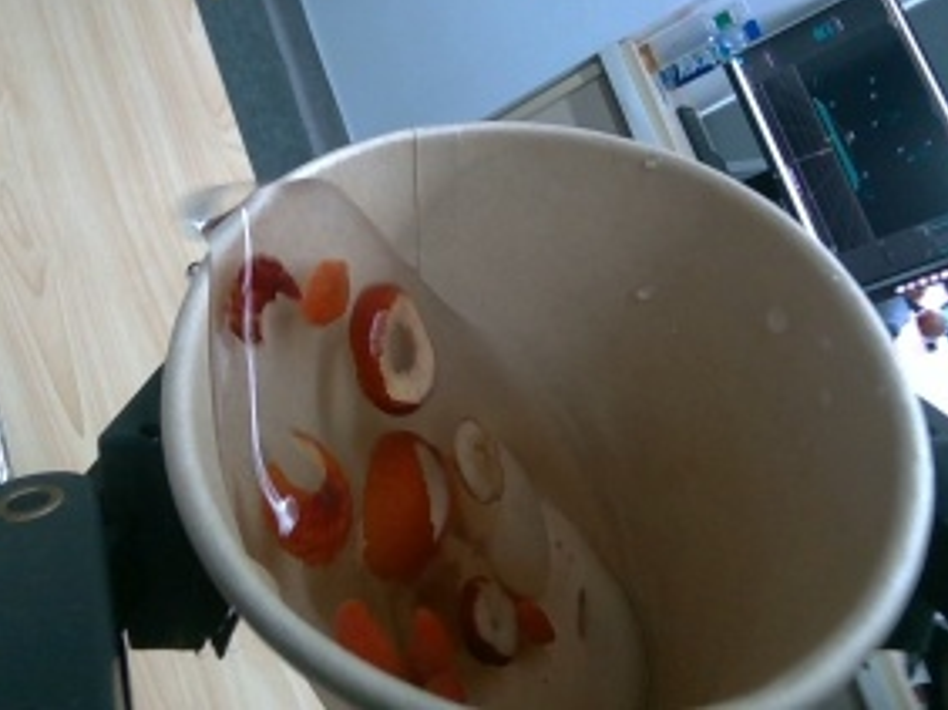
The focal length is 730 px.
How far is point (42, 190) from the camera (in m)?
0.380
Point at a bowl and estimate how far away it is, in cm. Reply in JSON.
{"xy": [670, 331], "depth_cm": 10.5}
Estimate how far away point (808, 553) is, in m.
0.078
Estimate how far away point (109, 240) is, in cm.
40.2
